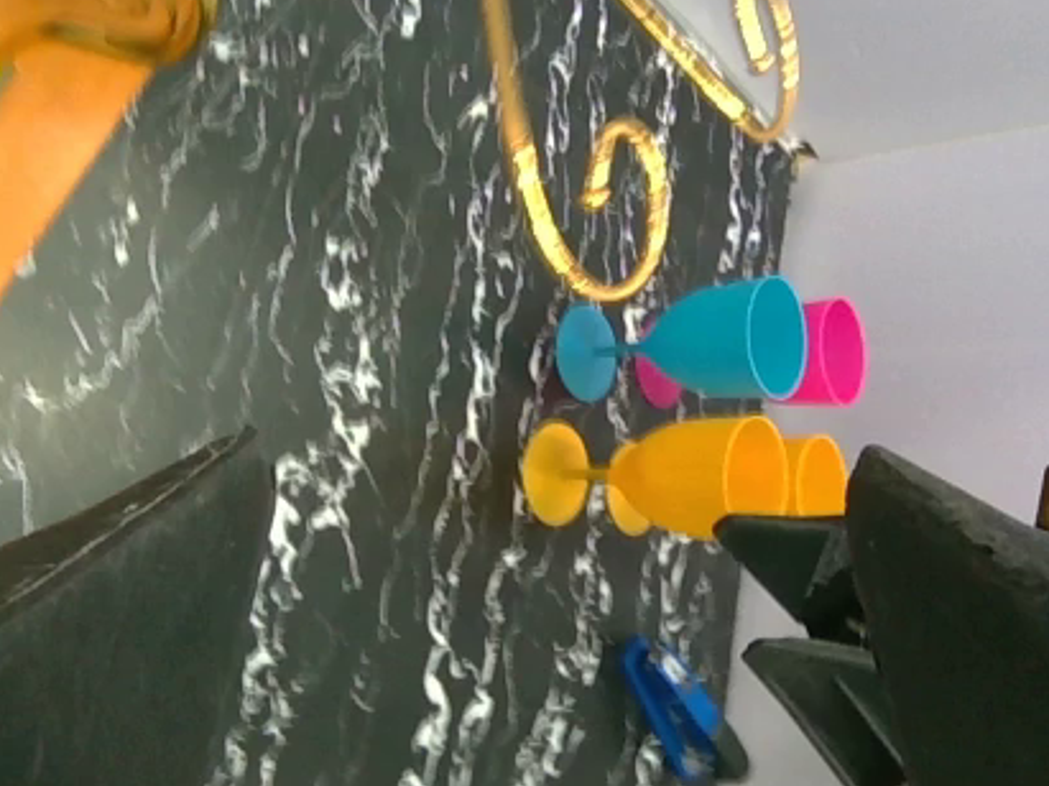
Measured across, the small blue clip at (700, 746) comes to 5.3 centimeters.
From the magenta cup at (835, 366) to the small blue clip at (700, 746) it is 32.8 centimeters.
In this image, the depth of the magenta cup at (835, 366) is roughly 76.7 centimeters.
